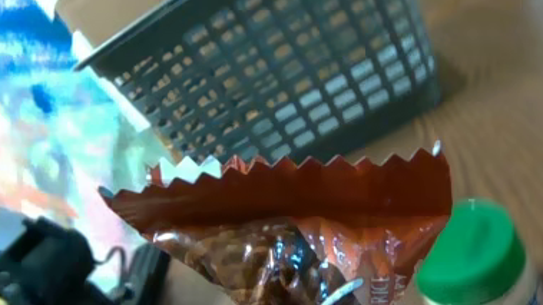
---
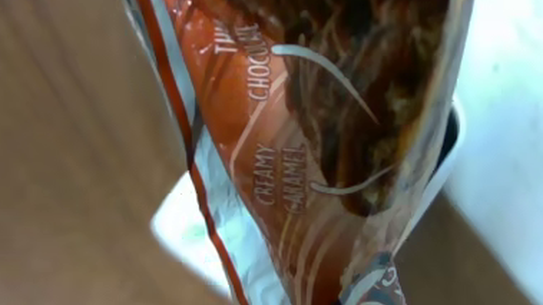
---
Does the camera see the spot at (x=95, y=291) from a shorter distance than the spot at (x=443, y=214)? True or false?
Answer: true
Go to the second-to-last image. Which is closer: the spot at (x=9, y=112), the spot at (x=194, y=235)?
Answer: Should be the spot at (x=194, y=235).
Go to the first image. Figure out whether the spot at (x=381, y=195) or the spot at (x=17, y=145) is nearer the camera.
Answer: The spot at (x=381, y=195) is closer.
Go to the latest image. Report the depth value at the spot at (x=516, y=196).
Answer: Roughly 0.249 m from the viewpoint.
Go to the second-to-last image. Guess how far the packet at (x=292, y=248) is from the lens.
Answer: 0.086 m.
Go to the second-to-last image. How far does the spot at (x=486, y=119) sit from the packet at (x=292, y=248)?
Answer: That's roughly 0.473 m.
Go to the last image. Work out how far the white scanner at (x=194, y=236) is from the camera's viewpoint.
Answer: 0.230 m, roughly.
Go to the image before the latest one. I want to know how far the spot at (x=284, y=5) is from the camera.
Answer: I'd say 0.519 m.
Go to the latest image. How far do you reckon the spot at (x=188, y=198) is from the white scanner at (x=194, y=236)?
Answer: Close to 0.019 m.
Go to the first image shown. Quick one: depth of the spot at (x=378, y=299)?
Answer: 0.078 m.
